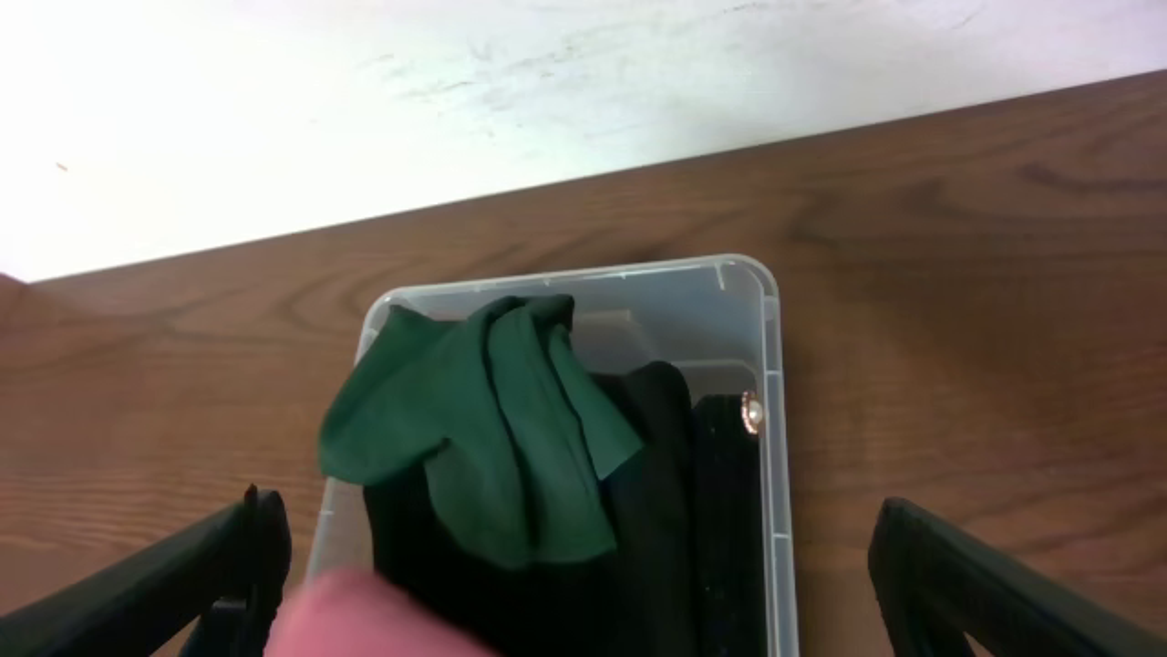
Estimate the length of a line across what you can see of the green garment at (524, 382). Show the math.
True span ≈ 14.8 cm
Edges: (445, 527), (571, 298)
Span in the image = √((571 - 445)² + (527 - 298)²) = 261 px
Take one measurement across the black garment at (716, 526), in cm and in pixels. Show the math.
True span ≈ 3.4 cm
Edges: (693, 528), (760, 525)
Span in the image = √((760 - 693)² + (528 - 525)²) = 67 px
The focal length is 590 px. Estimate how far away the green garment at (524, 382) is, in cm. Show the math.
Depth = focal length · true span / span in the image = 590 · 14.8 / 261 = 33.5 cm
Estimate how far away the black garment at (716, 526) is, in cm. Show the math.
Depth = focal length · true span / span in the image = 590 · 3.4 / 67 = 29.9 cm
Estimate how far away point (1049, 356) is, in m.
0.38
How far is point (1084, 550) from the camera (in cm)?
33.9
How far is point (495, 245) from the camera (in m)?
0.58
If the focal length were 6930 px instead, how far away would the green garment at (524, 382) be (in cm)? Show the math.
Depth = focal length · true span / span in the image = 6930 · 14.8 / 261 = 393.0 cm
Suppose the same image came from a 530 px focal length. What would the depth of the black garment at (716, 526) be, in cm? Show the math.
Depth = focal length · true span / span in the image = 530 · 3.4 / 67 = 26.9 cm
